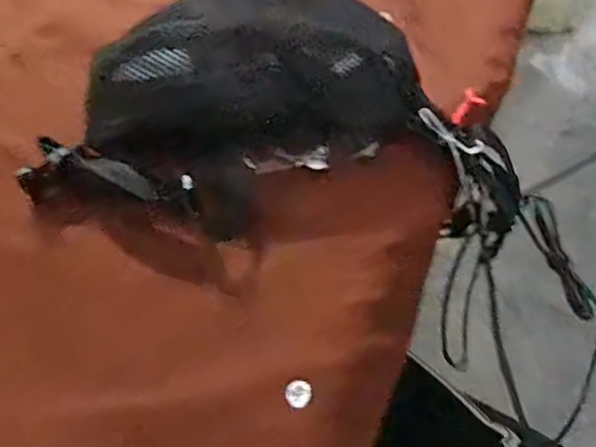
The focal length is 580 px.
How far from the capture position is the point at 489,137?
0.50m

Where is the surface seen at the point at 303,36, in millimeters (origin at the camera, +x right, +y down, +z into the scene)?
(5, -149, 464)

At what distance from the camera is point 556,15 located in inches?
59.90

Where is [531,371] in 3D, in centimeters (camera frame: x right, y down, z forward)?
(47.0, 29.9, 114.3)

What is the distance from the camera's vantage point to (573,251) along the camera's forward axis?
1.25m

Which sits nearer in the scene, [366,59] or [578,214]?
[366,59]

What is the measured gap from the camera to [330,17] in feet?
1.53

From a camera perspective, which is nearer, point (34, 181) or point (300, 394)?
point (300, 394)

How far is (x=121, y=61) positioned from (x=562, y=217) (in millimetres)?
1099

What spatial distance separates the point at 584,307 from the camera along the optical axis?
1.687 ft

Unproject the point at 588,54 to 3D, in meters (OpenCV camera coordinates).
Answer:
(0.796, -0.464, 1.547)

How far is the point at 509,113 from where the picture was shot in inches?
62.19

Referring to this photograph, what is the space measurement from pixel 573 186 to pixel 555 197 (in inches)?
1.90

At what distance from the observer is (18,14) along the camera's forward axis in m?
0.55

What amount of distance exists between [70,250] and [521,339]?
3.132 ft

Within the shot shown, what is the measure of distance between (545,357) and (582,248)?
0.27m

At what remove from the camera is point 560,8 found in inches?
59.88

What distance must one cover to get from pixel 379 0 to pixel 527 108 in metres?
1.15

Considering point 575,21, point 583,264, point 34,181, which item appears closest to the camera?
point 34,181

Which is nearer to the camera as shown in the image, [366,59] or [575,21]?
[366,59]

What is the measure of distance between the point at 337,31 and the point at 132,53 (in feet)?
0.52

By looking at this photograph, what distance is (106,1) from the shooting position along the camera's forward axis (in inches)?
22.13

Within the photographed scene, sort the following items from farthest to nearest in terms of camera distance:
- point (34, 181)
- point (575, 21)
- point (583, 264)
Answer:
1. point (575, 21)
2. point (583, 264)
3. point (34, 181)
